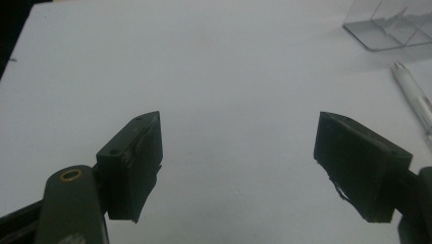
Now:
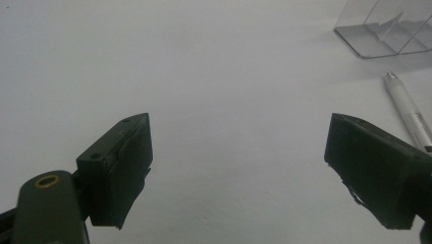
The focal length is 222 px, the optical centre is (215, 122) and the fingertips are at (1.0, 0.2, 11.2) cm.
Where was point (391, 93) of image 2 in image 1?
[399, 82]
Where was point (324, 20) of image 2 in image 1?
[333, 18]
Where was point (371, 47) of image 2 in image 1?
[378, 40]
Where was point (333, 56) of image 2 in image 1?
[343, 50]
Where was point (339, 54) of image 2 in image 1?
[348, 48]
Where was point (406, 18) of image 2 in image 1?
[410, 12]
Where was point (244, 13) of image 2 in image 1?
[257, 14]
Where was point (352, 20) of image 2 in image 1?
[359, 17]
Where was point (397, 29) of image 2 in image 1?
[403, 23]
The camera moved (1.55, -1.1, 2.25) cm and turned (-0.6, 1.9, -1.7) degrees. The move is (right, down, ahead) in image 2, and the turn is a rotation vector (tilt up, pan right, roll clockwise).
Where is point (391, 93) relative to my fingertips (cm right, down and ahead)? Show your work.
Same point in image 1: (399, 82)
Lens distortion: small
Corrected for the turn = (399, 82) rotated by (0.6, -1.9, 1.7) degrees = (388, 86)
Disparity in y = 86 - 93 = -7 px, too small to triangulate
Depth ≈ 19.6 cm
Right of the camera ≈ 15.7 cm
Down from the camera ≈ -2.5 cm
Offset = (right, down, depth) - fingertips = (15.7, -2.5, 19.6) - (1.0, 0.2, 11.2) = (14.7, -2.7, 8.4) cm
Would closing now pinch that exact spot? no
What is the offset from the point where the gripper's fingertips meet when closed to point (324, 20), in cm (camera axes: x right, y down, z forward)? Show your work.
Same point in image 1: (333, 18)
Lens distortion: small
Corrected for the turn = (333, 18) rotated by (0.6, -1.9, 1.7) degrees = (327, 20)
Disparity in x = 327 - 324 = 3 px, too small to triangulate
Depth ≈ 26.8 cm
Right of the camera = (x - centre x) × depth / focal length = (324 - 215) × 26.8 / 222 = 13.2 cm
Down from the camera = (y - centre y) × depth / focal length = (20 - 122) × 26.8 / 222 = -12.3 cm
Offset = (right, down, depth) - fingertips = (13.2, -12.3, 26.8) - (1.0, 0.2, 11.2) = (12.2, -12.5, 15.6) cm
Would closing now pinch that exact spot? no
